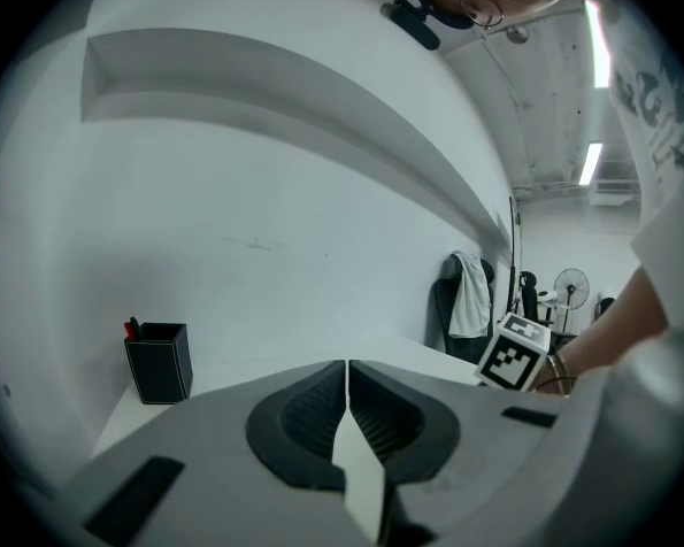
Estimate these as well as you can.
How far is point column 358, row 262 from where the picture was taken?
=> 552 millimetres.
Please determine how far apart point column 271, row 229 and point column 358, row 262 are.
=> 279 millimetres.
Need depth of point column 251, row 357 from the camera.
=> 388 millimetres.
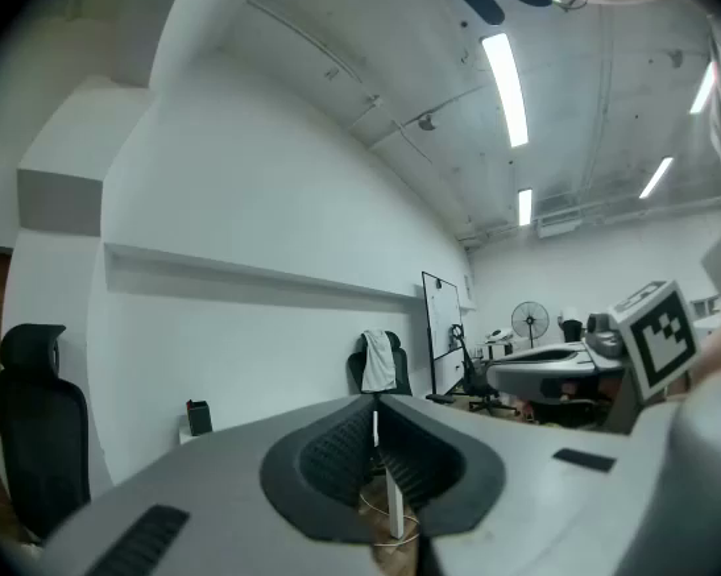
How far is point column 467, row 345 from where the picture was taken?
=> 3491 millimetres.
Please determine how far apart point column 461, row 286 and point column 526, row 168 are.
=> 2403 millimetres.
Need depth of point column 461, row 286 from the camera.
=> 3685 millimetres.
